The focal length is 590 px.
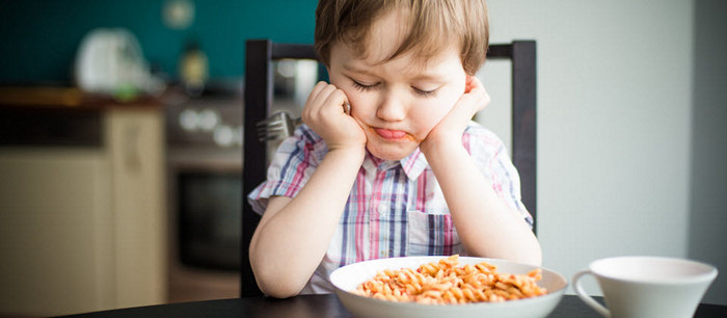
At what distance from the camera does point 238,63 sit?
3215mm

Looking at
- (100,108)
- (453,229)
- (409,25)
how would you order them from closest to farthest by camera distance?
1. (409,25)
2. (453,229)
3. (100,108)

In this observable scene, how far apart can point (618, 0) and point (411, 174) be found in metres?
0.59

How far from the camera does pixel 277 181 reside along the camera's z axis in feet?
3.03

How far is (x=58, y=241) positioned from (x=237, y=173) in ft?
2.42

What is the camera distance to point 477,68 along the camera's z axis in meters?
0.87

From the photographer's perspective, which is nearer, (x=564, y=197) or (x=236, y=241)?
(x=564, y=197)

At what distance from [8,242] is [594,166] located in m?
2.18

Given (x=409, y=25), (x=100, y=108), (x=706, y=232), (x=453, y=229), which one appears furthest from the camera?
(x=100, y=108)

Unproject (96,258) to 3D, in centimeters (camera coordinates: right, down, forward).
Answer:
(-105, 39, 230)

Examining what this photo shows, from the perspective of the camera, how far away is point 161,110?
2354 mm

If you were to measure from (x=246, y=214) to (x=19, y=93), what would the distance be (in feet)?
5.81

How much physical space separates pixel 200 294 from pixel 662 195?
1.94 meters

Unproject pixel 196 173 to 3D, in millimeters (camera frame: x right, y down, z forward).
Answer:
(-712, 60, 2508)

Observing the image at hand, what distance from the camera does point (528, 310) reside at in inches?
18.9

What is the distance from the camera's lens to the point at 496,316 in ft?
1.55

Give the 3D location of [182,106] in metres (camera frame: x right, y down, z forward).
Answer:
(-0.76, -0.22, 2.47)

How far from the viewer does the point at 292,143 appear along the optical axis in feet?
3.31

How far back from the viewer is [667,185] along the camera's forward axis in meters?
1.19

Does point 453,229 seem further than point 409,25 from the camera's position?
Yes

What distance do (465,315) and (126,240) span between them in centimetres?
215

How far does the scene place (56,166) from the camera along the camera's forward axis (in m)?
2.30
